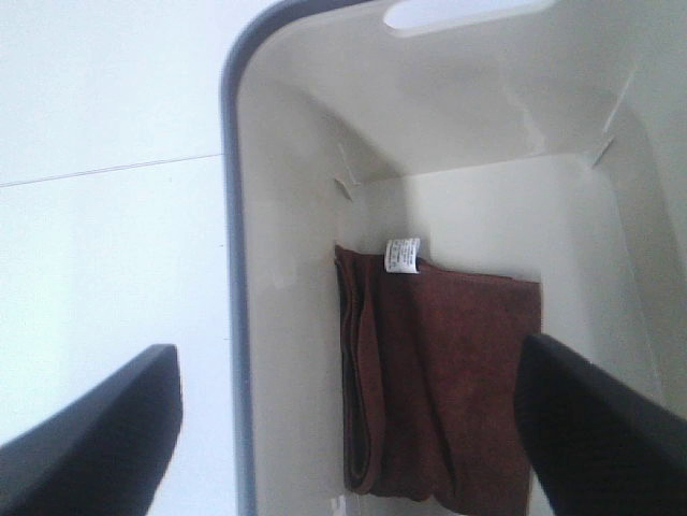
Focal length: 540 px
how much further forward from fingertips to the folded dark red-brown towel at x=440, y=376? 21.6 cm along the approach axis.
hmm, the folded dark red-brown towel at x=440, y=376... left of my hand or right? Confirmed: right.
